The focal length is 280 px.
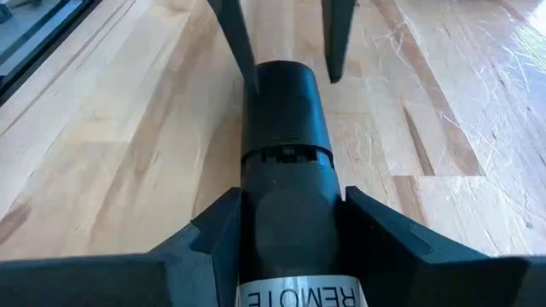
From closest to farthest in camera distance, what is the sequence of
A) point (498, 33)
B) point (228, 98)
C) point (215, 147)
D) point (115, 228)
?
point (115, 228) → point (215, 147) → point (228, 98) → point (498, 33)

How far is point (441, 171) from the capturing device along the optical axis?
127 mm

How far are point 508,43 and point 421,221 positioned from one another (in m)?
0.156

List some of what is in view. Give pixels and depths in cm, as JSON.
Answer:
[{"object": "remote", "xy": [286, 128], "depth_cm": 11.6}]

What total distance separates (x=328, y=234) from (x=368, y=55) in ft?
0.439

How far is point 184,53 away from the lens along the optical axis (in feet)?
0.615

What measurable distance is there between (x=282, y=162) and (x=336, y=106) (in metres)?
0.060

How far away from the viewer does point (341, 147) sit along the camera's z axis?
0.138 meters

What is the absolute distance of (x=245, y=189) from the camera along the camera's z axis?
0.107 metres

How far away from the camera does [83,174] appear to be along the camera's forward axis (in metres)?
0.133

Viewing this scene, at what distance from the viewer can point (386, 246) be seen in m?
0.071

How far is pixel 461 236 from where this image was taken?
11.0 cm

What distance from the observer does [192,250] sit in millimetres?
61

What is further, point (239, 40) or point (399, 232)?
point (239, 40)

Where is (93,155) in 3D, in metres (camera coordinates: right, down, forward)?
(-0.090, 0.001, 0.139)

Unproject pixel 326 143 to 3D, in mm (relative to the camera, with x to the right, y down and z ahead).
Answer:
(22, -4, 116)

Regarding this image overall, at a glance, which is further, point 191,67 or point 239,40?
point 191,67

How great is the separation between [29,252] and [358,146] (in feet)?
0.491
